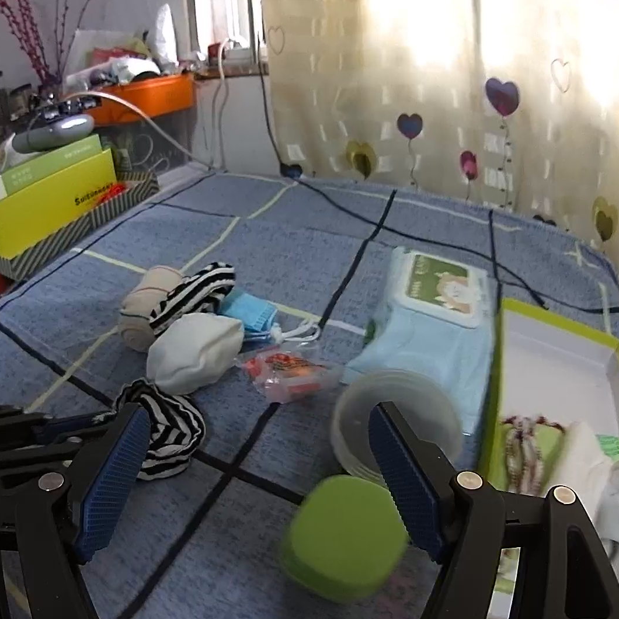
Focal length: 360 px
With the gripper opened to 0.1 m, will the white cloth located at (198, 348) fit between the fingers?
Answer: yes
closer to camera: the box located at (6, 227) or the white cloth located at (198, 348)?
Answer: the white cloth
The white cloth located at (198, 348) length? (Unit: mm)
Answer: 65 mm
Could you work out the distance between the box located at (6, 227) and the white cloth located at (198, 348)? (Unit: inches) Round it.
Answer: 17 in
